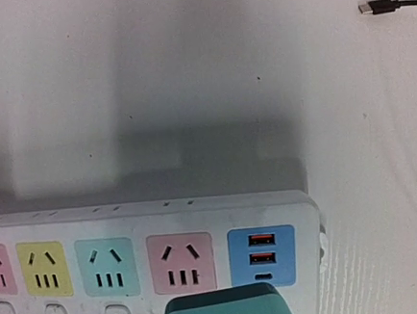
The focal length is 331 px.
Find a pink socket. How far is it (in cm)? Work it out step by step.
Location: (182, 262)
Endpoints: (150, 266), (213, 260)
Span in pixels = sqrt((213 - 150)^2 + (266 - 260)^2) = 63 px
True span: about 3.4 cm
Distance from the camera = focal length * true span / span in pixels = 331 * 3.4 / 63 = 17.9 cm
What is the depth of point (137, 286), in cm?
17.1
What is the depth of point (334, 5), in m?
0.17
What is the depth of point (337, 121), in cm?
18.6
